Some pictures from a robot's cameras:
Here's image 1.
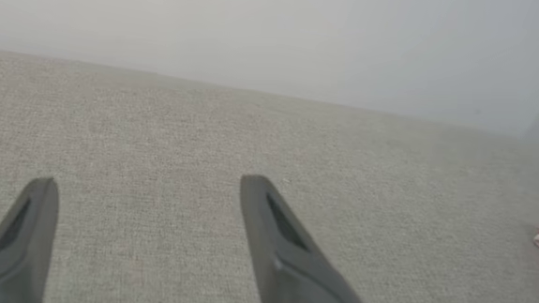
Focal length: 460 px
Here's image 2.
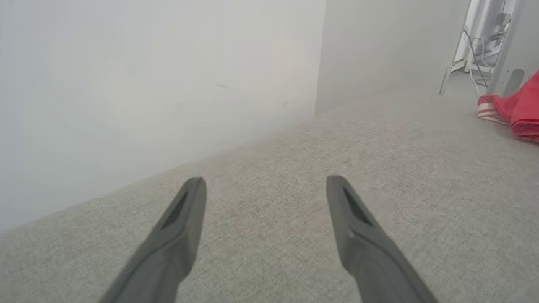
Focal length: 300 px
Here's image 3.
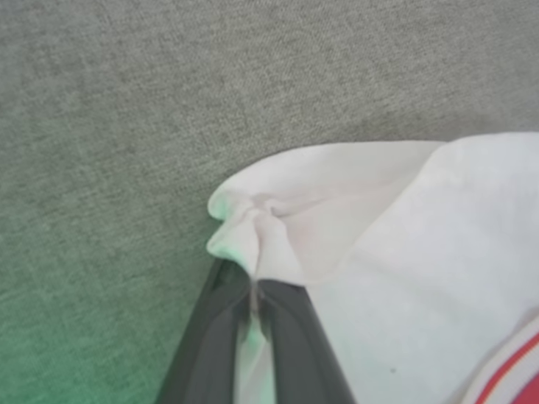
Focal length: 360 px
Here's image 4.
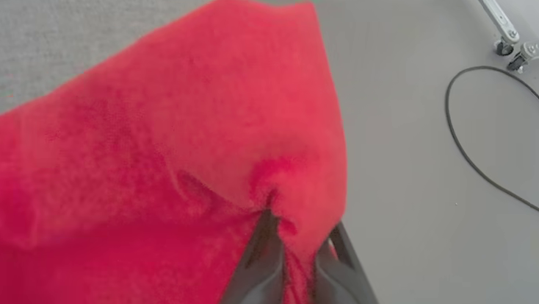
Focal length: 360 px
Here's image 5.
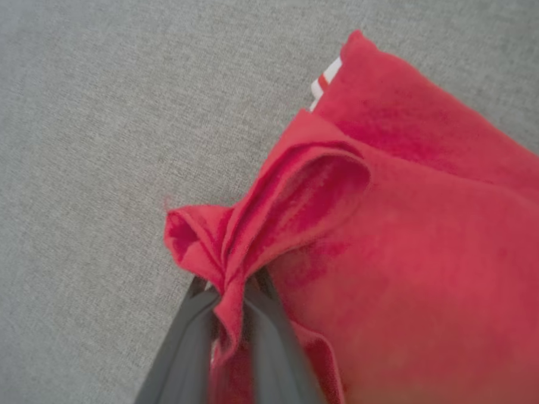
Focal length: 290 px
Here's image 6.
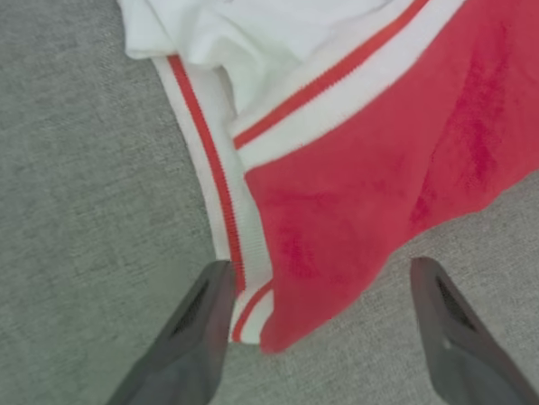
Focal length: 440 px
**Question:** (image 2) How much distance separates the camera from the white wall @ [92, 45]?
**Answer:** roughly 13.2 in

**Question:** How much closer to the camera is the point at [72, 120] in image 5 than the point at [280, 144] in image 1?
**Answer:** 7.8 in

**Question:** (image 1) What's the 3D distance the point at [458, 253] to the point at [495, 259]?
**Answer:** roughly 1.0 in

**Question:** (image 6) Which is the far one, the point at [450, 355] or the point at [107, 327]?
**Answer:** the point at [107, 327]

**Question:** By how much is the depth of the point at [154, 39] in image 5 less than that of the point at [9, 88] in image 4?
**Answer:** 1.2 in

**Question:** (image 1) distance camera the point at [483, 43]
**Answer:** roughly 28.8 in

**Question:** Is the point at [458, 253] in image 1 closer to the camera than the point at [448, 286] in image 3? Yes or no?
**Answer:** no

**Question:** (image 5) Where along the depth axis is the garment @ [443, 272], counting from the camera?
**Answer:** roughly 4.2 in

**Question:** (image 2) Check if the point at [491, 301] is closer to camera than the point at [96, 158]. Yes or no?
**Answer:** yes

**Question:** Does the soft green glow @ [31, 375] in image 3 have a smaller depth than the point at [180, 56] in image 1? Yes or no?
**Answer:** yes

